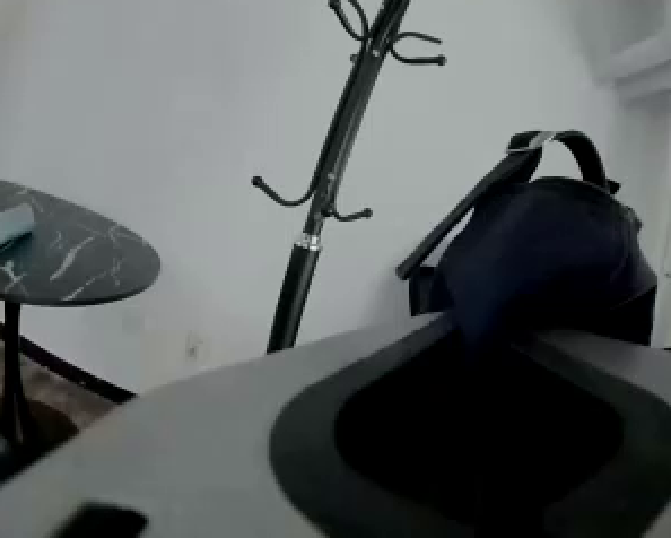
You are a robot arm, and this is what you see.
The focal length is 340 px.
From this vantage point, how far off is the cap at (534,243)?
Approx. 9.6 centimeters.
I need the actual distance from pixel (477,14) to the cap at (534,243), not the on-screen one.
Approx. 153.7 centimeters.
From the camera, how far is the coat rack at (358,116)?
Approx. 58.8 centimeters.
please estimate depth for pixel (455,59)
Approx. 113.9 centimeters.
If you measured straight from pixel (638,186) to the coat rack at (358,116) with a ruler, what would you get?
Approx. 155.5 centimeters.
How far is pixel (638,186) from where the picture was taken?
Approx. 120.8 centimeters.
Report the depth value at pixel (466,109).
Approx. 118.7 centimeters.
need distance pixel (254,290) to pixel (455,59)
Approx. 118.2 centimeters.
